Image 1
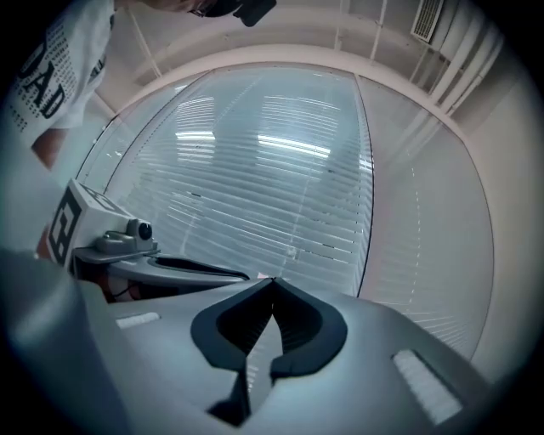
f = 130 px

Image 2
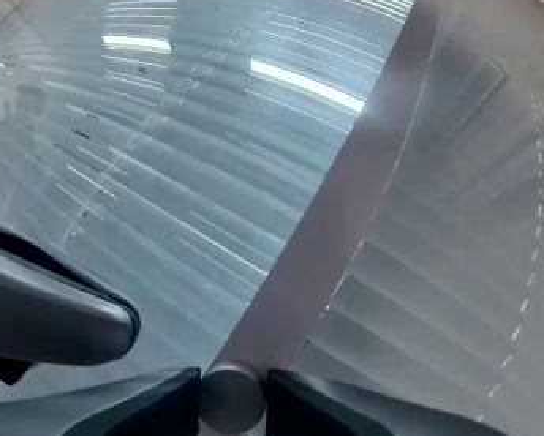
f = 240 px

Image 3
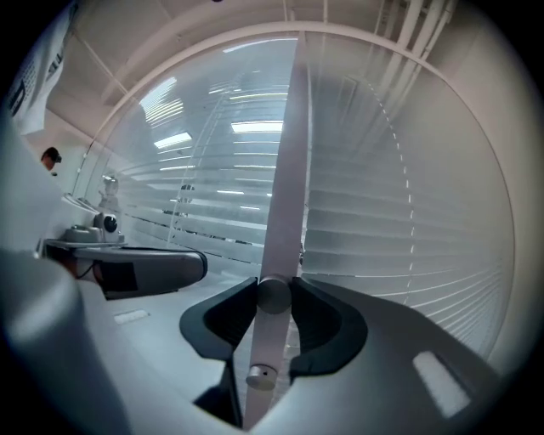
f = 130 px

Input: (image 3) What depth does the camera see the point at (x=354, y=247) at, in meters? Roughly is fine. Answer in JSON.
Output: {"estimate_m": 0.16}
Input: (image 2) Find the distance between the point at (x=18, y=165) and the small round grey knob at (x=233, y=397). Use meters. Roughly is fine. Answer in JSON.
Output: {"estimate_m": 0.37}
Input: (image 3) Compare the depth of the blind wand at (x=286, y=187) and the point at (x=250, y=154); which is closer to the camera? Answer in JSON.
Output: {"estimate": "blind wand at (x=286, y=187)"}
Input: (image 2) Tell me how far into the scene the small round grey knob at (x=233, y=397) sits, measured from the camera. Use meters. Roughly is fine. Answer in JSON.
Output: {"estimate_m": 0.09}
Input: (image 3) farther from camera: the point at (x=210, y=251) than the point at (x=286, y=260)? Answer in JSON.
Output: {"estimate": true}
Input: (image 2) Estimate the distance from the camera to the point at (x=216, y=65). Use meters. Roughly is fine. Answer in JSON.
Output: {"estimate_m": 0.25}
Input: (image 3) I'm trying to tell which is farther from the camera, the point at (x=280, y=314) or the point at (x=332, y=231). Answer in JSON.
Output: {"estimate": "point at (x=332, y=231)"}
